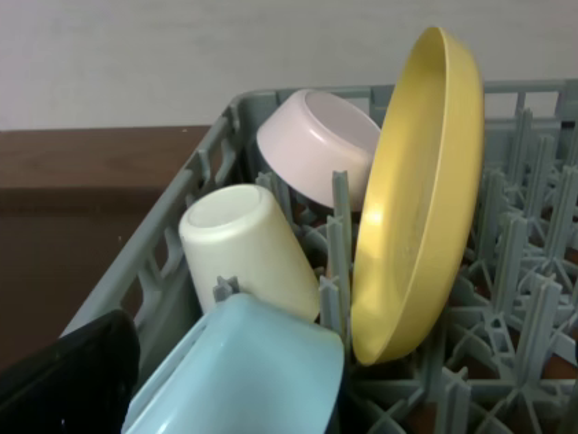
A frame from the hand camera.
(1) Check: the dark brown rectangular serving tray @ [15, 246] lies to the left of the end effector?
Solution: yes
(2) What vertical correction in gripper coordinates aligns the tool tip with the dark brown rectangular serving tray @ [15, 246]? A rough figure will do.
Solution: 0.15 meters down.
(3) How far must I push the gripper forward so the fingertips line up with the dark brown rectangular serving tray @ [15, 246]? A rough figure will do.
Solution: Approx. 0.27 meters.
